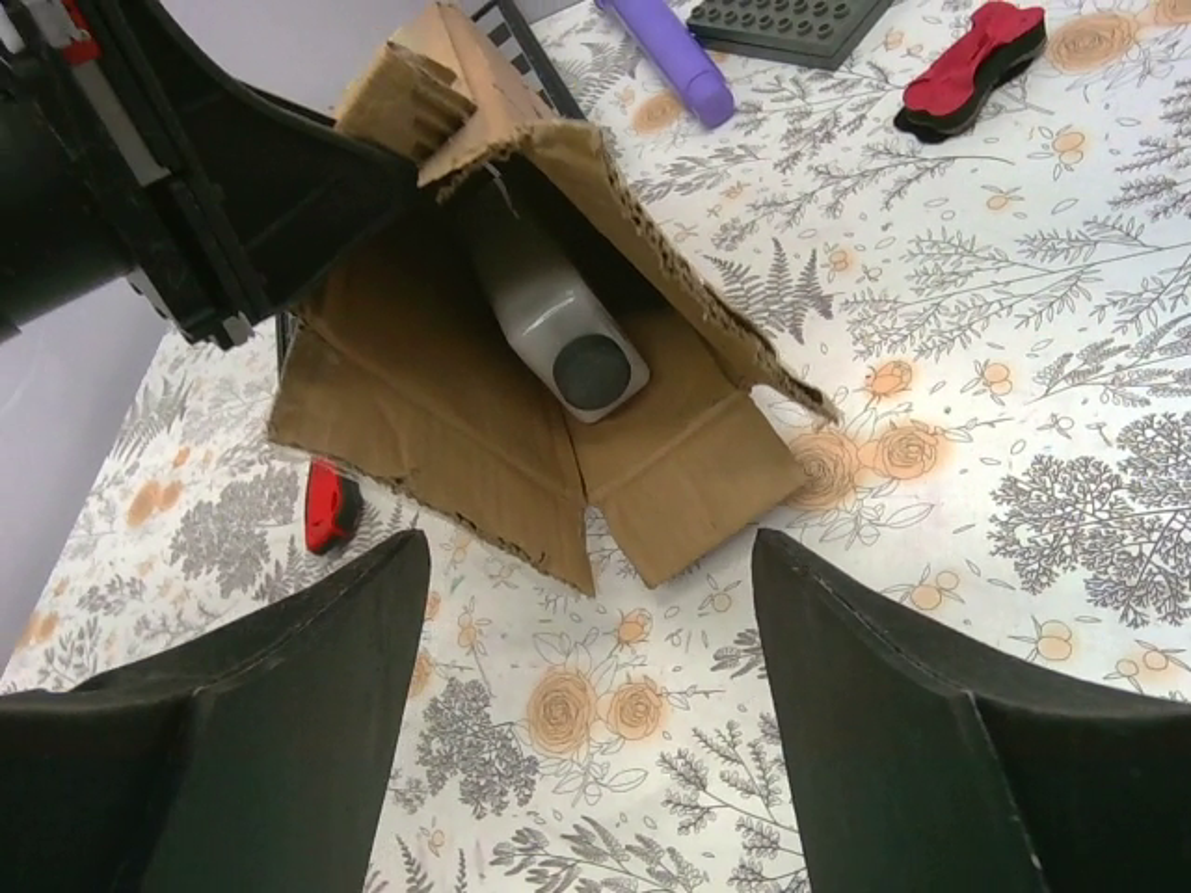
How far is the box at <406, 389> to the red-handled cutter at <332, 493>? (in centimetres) 23.7 centimetres.
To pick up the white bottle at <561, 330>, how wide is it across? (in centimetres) 4.3 centimetres.
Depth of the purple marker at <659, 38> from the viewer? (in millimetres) 508 millimetres.
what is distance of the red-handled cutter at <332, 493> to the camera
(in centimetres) 49.0 centimetres.
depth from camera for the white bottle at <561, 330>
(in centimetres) 33.5 centimetres.
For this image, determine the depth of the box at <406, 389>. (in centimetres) 28.4 centimetres.
